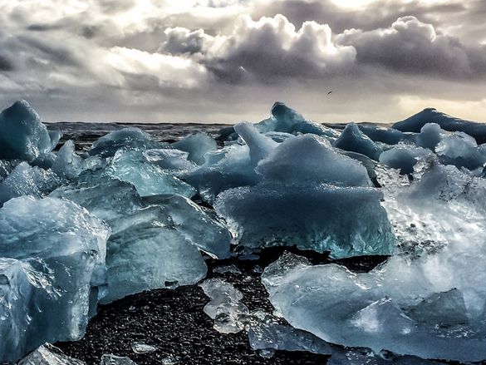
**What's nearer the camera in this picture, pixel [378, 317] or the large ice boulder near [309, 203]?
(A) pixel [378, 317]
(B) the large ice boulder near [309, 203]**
(A)

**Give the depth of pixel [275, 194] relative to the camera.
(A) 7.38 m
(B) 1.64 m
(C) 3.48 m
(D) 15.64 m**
(C)

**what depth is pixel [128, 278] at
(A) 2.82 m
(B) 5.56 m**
(A)

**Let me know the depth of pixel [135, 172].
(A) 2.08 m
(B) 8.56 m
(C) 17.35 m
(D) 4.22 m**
(D)

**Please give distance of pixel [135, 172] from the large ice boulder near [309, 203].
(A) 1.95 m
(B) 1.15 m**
(B)

